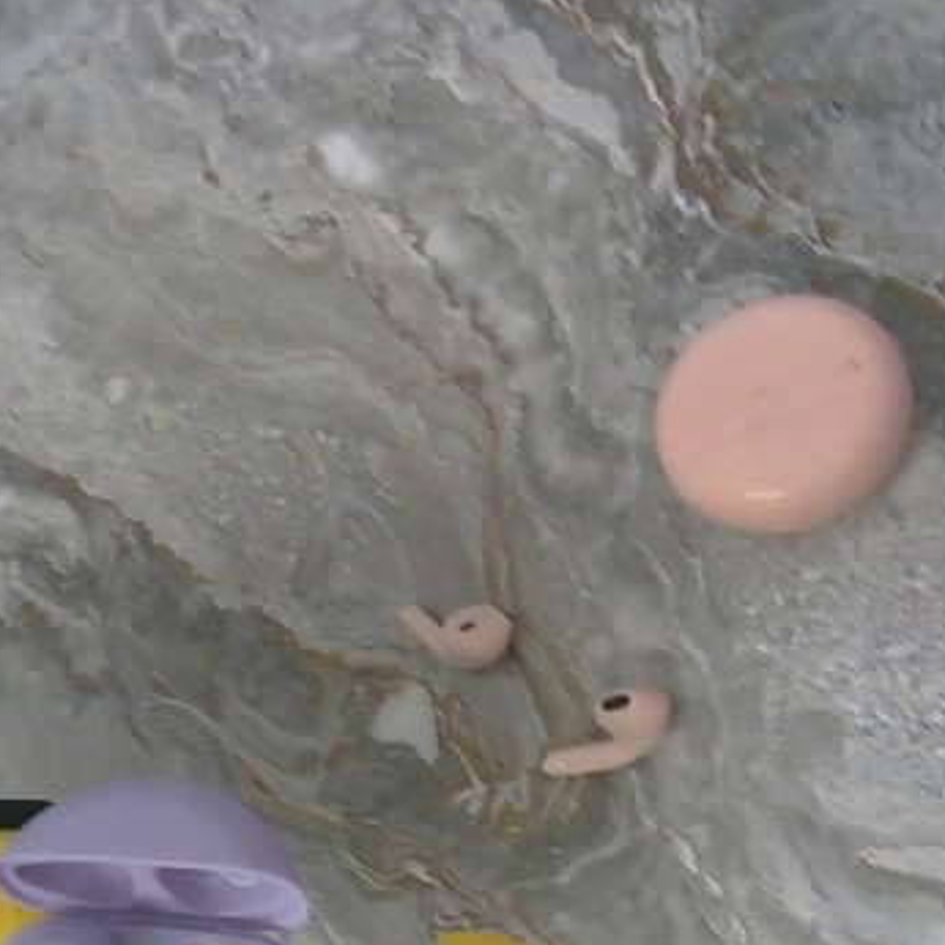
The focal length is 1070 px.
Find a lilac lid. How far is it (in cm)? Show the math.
Position in the image: (130, 845)
Edge pixels: (11, 838), (287, 859)
Size in the image = √((287 - 11)² + (859 - 838)²) = 277 px
True size ≈ 4.0 cm
Depth = focal length · true size / size in the image = 1070 · 4.0 / 277 = 15.5 cm
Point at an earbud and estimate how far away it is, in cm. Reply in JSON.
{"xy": [636, 713], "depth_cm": 22.0}
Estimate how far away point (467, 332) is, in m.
0.289
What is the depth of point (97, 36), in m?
0.450
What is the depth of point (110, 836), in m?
0.154
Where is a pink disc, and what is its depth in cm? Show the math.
Position in the image: (787, 398)
Edge pixels: (733, 313), (835, 516)
Size in the image = √((835 - 733)² + (516 - 313)²) = 227 px
True size ≈ 4.7 cm
Depth = focal length · true size / size in the image = 1070 · 4.7 / 227 = 22.2 cm
